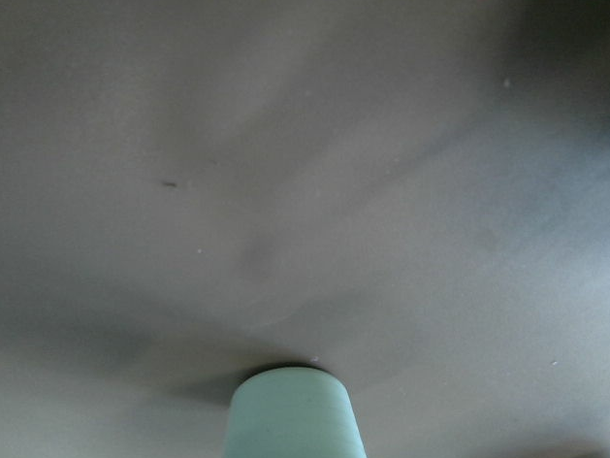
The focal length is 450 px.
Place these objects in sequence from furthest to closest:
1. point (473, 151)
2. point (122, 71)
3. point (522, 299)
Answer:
point (522, 299)
point (473, 151)
point (122, 71)

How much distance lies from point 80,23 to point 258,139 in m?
0.052

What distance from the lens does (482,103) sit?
12.8 cm

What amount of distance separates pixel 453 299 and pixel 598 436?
214mm

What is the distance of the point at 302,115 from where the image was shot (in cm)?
12.6

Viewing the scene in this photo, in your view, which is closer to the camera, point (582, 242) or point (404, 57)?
point (404, 57)

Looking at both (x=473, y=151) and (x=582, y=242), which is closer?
(x=473, y=151)

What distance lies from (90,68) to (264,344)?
0.431 ft

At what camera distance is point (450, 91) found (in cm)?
12.5

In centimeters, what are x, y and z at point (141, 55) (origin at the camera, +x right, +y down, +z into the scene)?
(-4.1, -4.3, 11.2)

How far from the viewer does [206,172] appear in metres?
0.136

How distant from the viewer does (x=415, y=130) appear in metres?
0.133

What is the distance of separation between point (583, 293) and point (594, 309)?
0.016 m

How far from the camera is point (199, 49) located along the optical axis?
11.2cm

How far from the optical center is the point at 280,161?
13.6 cm

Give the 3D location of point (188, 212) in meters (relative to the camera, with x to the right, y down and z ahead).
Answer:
(-0.038, -0.005, 0.146)

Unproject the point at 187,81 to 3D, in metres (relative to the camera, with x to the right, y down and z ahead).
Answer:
(-0.031, -0.038, 0.117)

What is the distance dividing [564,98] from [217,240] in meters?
0.117

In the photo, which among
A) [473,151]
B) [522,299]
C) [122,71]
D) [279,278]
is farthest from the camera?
[522,299]

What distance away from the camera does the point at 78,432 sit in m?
0.238

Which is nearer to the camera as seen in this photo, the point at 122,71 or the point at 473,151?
the point at 122,71

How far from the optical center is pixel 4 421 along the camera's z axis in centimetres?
22.4

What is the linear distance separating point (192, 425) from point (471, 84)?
217 millimetres
